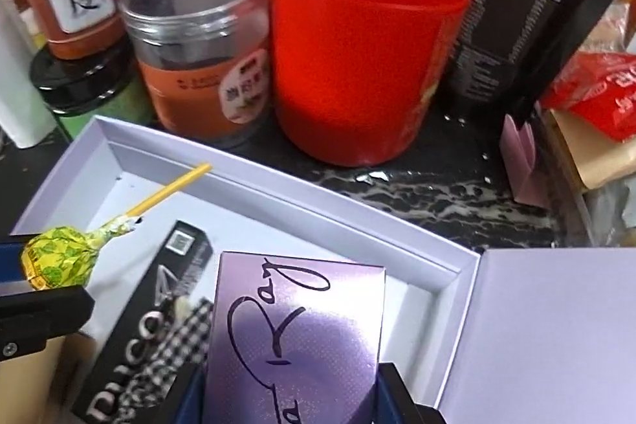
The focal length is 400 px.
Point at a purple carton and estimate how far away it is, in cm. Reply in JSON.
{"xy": [295, 334], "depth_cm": 11.1}
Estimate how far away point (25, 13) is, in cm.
23.9
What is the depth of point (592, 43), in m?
0.22
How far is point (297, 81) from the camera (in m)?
0.20
